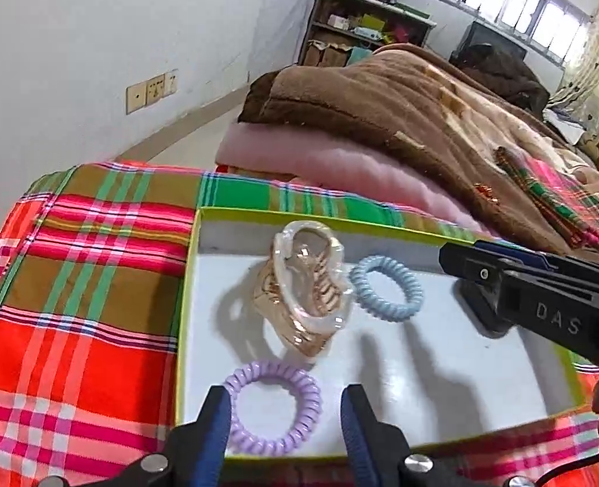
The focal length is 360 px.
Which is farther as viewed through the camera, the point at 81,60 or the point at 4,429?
the point at 81,60

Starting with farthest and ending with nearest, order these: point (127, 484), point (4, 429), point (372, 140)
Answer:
point (372, 140)
point (4, 429)
point (127, 484)

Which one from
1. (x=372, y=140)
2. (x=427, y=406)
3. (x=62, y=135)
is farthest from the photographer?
(x=62, y=135)

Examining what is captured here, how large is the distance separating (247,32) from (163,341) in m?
1.567

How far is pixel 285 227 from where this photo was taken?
23.7 cm

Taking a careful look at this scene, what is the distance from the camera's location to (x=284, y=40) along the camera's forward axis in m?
1.763

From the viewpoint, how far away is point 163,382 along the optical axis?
0.162 metres

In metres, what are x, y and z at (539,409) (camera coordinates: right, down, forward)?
(0.186, 0.116, 0.205)

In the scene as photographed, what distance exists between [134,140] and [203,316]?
3.422 ft

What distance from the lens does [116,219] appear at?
0.234m

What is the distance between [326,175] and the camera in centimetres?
43.6

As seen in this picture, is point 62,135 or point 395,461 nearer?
point 395,461

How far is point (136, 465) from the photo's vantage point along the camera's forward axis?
0.067 m

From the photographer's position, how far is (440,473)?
6.7 centimetres

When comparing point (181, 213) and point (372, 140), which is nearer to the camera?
point (181, 213)

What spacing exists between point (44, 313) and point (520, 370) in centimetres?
33.3

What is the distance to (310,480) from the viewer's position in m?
0.143

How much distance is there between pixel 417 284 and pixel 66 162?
92.4 centimetres

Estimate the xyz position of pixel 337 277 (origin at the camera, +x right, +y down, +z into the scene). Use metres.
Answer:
(0.021, 0.018, 0.197)

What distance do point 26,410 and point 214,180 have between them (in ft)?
0.722

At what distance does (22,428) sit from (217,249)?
165 millimetres

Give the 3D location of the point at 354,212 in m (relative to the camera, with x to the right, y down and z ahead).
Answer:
(0.046, -0.027, 0.301)

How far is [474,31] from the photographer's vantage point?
187.8cm
